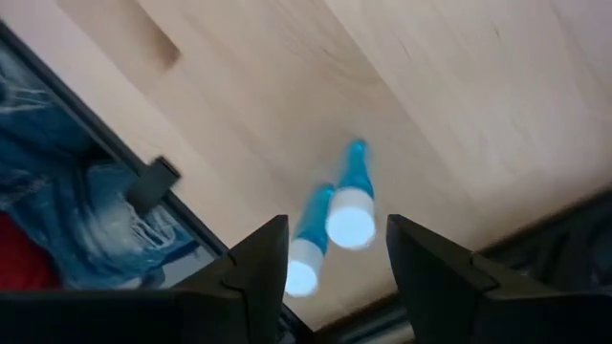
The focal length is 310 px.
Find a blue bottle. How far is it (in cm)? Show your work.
Pixel: (351, 224)
Edges: (335, 194), (373, 194)
Size in the image = 373 − 335 = 38 px
Physical size ≈ 1.9 cm
Depth = focal length × physical size ÷ size in the image = 310 × 1.9 ÷ 38 = 15.5 cm
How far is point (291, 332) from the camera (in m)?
0.295
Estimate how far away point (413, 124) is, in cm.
20.7
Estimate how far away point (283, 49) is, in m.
0.203
